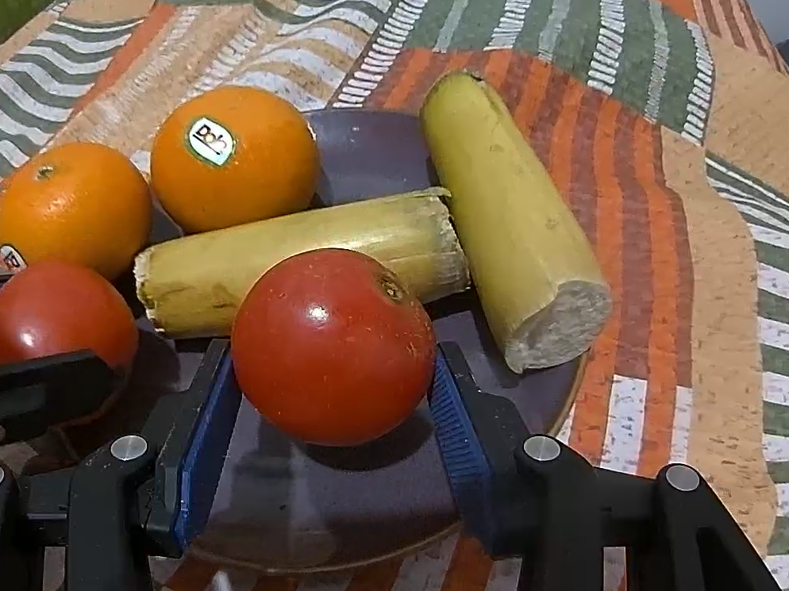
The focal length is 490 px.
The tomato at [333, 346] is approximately 4.5 cm in width.
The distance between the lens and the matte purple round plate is 12.2 cm.
